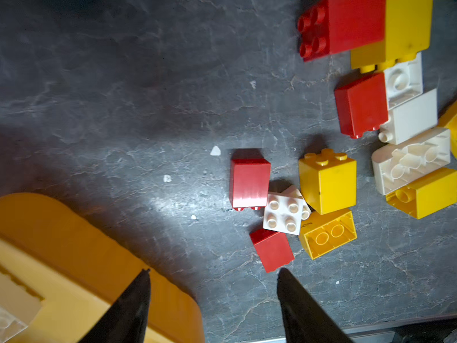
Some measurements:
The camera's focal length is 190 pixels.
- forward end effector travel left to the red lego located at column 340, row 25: 86mm
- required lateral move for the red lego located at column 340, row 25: right
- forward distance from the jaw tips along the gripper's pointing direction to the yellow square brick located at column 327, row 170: 73mm
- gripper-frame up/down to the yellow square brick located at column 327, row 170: up: 19mm
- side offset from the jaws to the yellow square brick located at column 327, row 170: right: 91mm
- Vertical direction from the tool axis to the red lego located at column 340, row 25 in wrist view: up
